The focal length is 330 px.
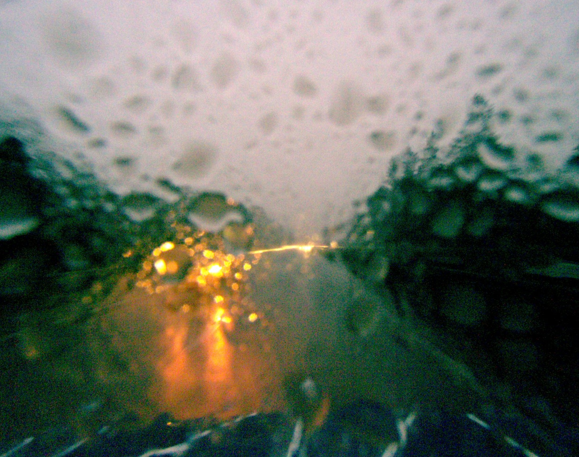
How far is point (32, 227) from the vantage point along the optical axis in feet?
117

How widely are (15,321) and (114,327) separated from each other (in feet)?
10.7

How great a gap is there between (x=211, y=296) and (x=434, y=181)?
253ft

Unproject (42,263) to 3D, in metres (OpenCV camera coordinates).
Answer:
(-23.77, 3.50, 32.72)

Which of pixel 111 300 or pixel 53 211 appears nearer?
pixel 111 300

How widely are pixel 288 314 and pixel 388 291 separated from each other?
177 inches

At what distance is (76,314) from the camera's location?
358 inches

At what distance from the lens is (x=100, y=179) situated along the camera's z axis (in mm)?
64039

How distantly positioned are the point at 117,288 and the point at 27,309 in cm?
442

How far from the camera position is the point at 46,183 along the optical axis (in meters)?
35.2

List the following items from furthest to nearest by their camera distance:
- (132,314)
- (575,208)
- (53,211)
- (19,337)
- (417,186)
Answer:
(417,186)
(575,208)
(53,211)
(132,314)
(19,337)

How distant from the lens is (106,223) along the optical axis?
4790 centimetres

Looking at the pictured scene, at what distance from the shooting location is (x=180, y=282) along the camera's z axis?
36.1 ft

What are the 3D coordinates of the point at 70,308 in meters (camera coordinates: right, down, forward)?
(-6.61, 2.47, 10.13)

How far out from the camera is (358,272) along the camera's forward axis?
1547 cm

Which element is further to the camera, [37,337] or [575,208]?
[575,208]

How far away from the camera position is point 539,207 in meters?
46.9

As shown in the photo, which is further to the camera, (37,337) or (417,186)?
(417,186)

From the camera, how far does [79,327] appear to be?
7.60 metres

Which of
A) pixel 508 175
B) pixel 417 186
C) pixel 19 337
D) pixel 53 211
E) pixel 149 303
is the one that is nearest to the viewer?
pixel 19 337

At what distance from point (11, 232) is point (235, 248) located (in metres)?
40.3

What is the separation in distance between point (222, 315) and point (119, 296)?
6564mm

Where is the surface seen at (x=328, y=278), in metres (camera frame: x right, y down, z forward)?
(1.48, 1.90, 12.00)
